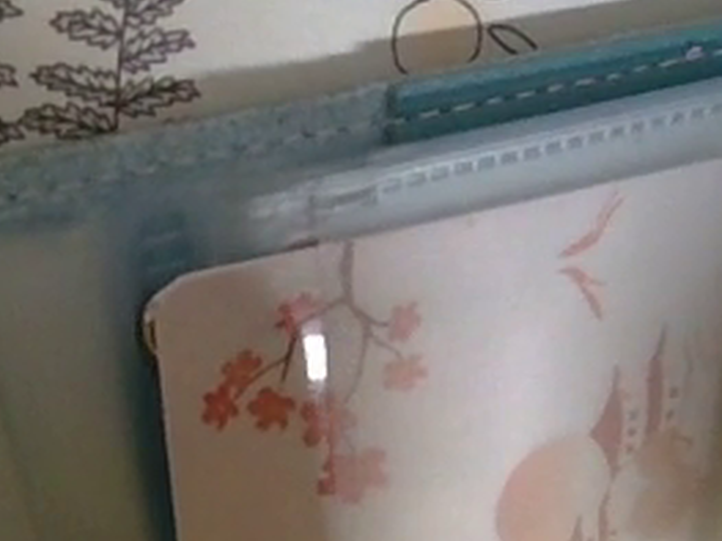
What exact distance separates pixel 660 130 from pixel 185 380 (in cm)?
4.7

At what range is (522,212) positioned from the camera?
0.09 metres

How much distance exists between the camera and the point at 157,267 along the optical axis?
0.08 m

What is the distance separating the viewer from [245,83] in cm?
8.4

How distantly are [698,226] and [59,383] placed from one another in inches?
2.35

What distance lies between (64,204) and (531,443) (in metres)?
0.05

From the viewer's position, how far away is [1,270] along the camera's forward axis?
0.08 metres

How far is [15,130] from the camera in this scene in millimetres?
77

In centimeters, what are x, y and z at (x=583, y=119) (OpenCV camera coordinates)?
(1.8, -1.3, 9.4)

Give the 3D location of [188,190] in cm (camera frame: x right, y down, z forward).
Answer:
(-1.3, -0.6, 8.0)

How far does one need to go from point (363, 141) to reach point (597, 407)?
3.6cm

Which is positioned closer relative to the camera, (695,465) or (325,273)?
(325,273)

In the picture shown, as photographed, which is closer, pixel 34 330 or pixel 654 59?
pixel 34 330

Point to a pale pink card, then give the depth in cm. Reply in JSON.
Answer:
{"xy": [473, 410], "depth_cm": 9.6}

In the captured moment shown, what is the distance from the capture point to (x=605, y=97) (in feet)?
0.31

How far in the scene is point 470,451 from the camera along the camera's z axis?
97 mm

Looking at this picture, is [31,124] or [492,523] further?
[492,523]

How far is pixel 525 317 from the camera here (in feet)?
0.31
